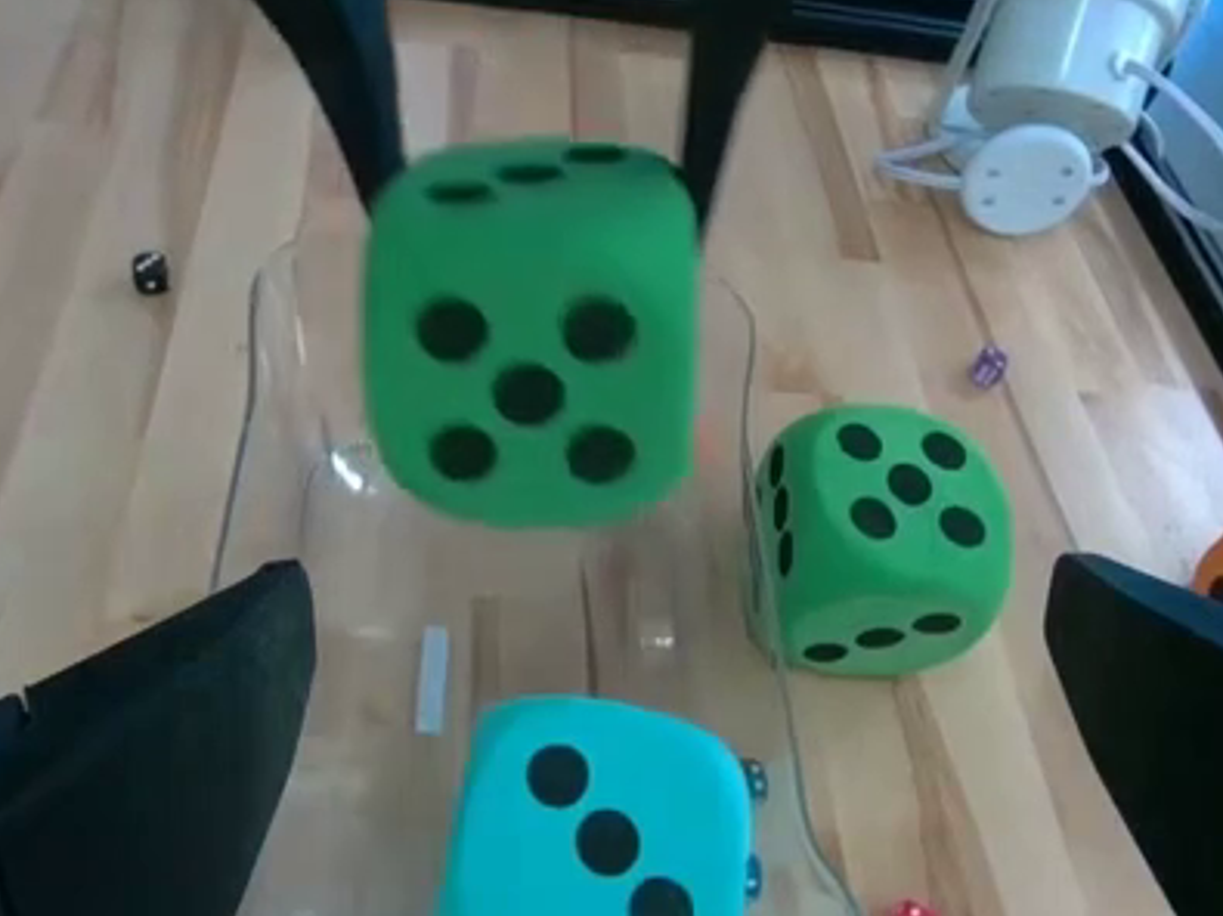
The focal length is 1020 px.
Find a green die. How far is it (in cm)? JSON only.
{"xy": [534, 252], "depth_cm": 21.8}
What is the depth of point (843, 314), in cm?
52.0
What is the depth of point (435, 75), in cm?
57.7
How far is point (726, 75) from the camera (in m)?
0.228
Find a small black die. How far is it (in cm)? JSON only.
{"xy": [147, 264], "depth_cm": 44.1}
